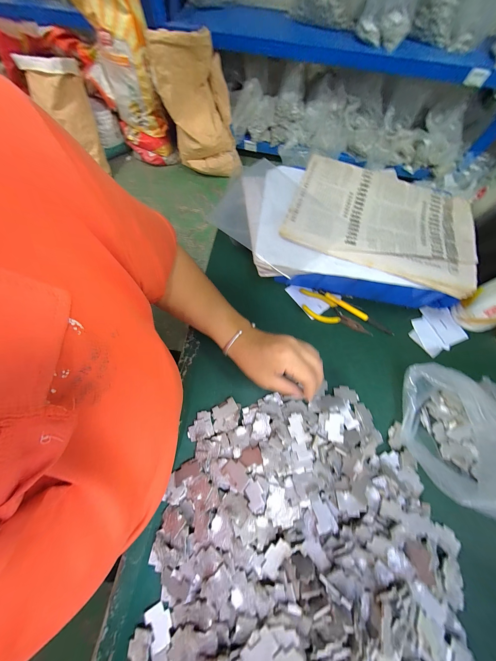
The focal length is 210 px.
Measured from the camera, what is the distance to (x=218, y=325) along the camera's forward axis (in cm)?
27.4

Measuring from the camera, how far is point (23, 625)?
13.9cm

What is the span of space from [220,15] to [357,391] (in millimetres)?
2183

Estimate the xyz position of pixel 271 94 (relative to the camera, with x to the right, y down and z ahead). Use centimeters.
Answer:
(13.9, -140.5, 127.4)

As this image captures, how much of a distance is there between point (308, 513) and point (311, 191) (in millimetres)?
467

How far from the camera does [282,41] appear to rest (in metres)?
1.20

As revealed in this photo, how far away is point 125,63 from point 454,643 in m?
2.51

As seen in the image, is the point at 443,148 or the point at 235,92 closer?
the point at 443,148

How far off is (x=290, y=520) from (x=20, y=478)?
276 mm

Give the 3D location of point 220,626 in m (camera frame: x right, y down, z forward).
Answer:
(-0.029, 0.313, 0.226)

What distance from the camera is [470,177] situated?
1167 millimetres

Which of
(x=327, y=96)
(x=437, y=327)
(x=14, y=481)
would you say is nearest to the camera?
(x=14, y=481)

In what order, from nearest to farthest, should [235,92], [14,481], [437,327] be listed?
1. [14,481]
2. [437,327]
3. [235,92]

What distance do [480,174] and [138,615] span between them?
200.0 cm

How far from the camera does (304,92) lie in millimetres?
1215

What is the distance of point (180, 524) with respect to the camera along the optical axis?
0.26 metres

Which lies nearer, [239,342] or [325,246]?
[239,342]

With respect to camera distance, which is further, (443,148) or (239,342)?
(443,148)

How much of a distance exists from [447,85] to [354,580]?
1.91m

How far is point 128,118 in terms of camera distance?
1.50 meters

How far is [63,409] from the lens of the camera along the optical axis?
12.3 cm

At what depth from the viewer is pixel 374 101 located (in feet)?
3.86

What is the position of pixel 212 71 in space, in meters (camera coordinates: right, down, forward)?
(-0.207, -1.503, 1.243)
